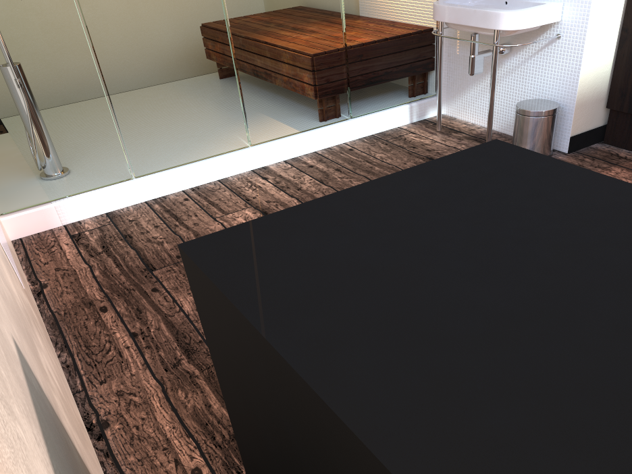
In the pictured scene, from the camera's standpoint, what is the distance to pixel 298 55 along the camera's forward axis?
11.1 feet

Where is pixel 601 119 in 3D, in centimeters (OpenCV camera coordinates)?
(158, -65, 333)

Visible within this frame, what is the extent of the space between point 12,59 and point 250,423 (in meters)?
2.22

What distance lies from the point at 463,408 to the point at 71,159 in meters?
2.72

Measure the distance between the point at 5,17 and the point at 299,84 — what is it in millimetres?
1489

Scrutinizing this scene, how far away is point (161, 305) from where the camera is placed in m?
2.34

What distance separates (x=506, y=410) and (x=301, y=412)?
29 cm

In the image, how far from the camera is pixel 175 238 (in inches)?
111

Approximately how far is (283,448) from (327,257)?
341 millimetres

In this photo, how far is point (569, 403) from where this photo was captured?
0.68m

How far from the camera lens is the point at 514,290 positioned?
882 mm

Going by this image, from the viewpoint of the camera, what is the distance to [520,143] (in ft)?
10.6

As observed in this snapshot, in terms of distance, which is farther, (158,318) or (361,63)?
(361,63)

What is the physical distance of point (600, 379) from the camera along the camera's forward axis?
2.33 feet

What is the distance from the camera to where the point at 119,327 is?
224 centimetres

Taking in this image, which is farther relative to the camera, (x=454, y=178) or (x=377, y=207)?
(x=454, y=178)

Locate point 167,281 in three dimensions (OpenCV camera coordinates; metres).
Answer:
(-0.62, 0.18, 2.50)

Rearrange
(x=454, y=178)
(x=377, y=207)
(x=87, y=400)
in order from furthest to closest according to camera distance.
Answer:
(x=87, y=400) > (x=454, y=178) > (x=377, y=207)

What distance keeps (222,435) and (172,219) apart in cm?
150

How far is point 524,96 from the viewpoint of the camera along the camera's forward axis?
343 centimetres

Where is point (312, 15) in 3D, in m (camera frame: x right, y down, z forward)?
(-0.02, -1.21, 3.33)

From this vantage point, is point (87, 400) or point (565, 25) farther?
point (565, 25)

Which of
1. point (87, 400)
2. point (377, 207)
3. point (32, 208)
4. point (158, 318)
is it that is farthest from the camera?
point (32, 208)
